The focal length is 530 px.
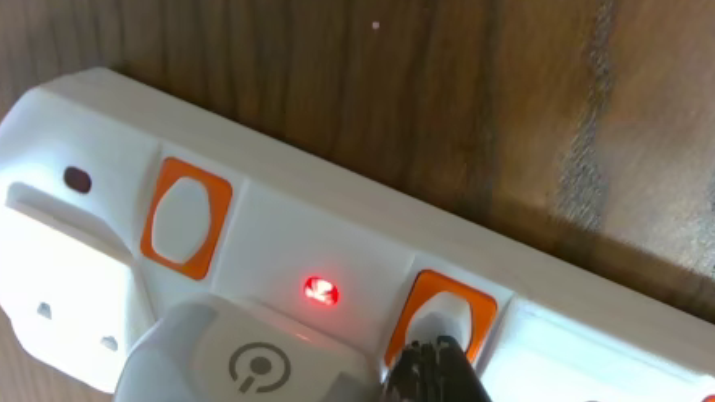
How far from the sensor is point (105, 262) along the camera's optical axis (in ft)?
0.37

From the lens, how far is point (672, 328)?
0.304 feet

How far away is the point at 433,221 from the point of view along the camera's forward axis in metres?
0.10

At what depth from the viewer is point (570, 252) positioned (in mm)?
103

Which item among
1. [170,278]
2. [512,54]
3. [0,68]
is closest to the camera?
[512,54]

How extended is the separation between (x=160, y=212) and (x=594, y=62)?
0.283 ft

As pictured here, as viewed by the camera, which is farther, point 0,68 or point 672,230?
point 0,68

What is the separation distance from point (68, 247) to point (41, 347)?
1.53 inches

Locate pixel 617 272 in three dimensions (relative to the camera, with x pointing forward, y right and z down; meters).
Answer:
(0.101, 0.052, 0.014)

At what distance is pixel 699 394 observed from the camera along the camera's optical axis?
0.279ft

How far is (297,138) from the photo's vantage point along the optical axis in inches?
4.55

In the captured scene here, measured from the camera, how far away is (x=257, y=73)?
0.11 meters

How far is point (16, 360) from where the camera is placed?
216 mm

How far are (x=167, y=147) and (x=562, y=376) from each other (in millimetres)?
86

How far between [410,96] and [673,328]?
0.07 metres

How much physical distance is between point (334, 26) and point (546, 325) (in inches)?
2.67

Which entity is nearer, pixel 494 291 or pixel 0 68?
pixel 494 291

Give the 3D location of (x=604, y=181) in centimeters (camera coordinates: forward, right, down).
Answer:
(9.4, 4.6, -0.4)

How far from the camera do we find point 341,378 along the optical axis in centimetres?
8.5

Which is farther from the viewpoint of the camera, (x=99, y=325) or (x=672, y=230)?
(x=99, y=325)

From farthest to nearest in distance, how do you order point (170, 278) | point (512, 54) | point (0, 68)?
point (0, 68)
point (170, 278)
point (512, 54)

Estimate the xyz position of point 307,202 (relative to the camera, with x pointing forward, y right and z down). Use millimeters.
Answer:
(100, -9, 0)

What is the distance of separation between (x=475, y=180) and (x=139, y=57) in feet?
0.26
